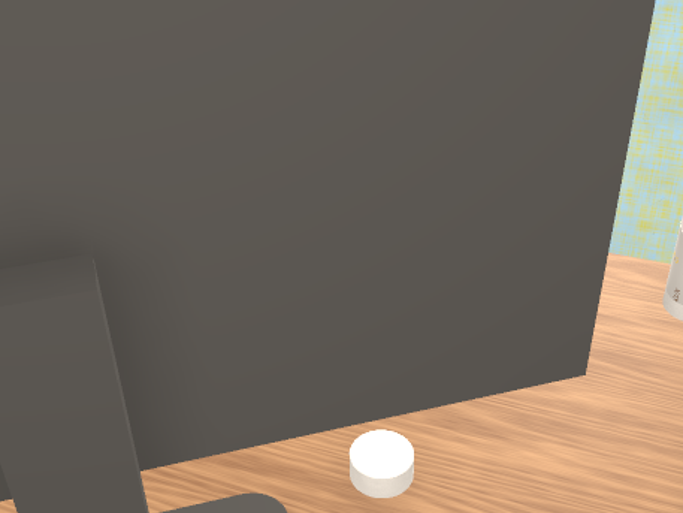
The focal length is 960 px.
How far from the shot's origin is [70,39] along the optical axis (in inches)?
13.44

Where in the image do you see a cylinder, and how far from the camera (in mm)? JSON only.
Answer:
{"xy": [381, 464], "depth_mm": 637}

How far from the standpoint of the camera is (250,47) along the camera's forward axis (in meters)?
0.36

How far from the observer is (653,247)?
3.747ft

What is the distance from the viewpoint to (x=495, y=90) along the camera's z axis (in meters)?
0.40

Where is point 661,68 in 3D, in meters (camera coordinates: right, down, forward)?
(0.336, -0.198, 1.019)

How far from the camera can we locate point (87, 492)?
43.3 centimetres

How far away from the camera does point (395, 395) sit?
49.0 cm

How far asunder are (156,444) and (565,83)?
0.25 m

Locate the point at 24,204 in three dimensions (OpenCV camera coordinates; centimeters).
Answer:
(-12.3, -2.0, 37.3)

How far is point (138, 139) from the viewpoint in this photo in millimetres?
370

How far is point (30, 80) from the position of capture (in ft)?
1.13
